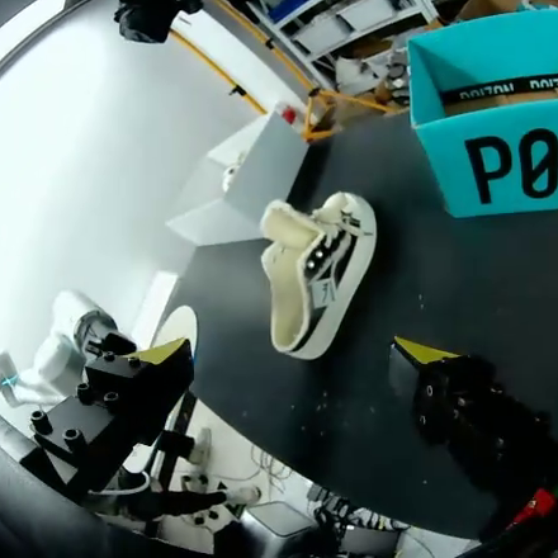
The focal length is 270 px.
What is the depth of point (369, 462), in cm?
22.4
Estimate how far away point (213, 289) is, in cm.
64.4
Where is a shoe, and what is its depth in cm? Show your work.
Pixel: (317, 259)
Endpoints: (318, 209), (318, 355)
Size in pixels = 355 - 209 = 146 px
Actual size ≈ 19.8 cm
Depth = focal length * actual size / size in pixels = 270 * 19.8 / 146 = 36.6 cm
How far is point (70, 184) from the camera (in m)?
1.105
